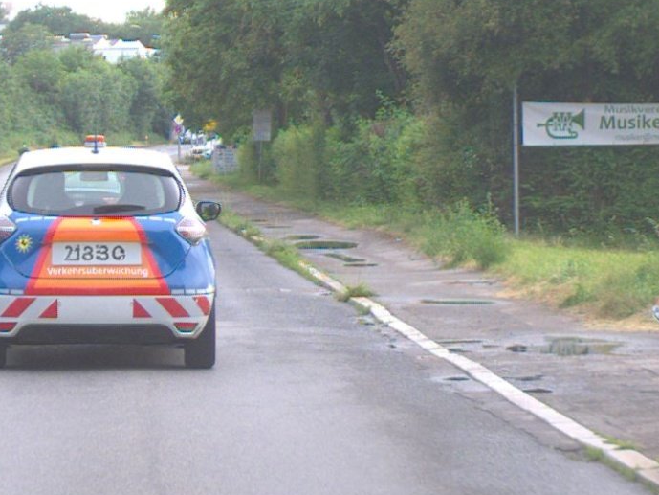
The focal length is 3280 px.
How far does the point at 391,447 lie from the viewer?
16984 mm

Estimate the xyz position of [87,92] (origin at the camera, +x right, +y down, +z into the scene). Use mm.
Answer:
(-1611, -1021, 21757)

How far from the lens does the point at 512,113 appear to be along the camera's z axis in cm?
5591

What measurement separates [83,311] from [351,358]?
10.3 ft

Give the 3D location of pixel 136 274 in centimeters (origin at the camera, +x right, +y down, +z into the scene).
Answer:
(-129, 18, 2182)

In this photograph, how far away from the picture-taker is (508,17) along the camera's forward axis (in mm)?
51111

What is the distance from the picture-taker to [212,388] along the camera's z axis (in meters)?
21.4

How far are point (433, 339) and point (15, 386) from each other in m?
5.99

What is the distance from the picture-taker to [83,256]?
21900 mm

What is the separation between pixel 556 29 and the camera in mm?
51416

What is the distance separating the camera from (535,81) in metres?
52.2

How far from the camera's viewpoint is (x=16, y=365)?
22083 mm

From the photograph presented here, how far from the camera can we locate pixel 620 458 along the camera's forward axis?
16.3 metres

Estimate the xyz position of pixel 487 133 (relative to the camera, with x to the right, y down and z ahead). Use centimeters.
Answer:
(263, -189, 5490)
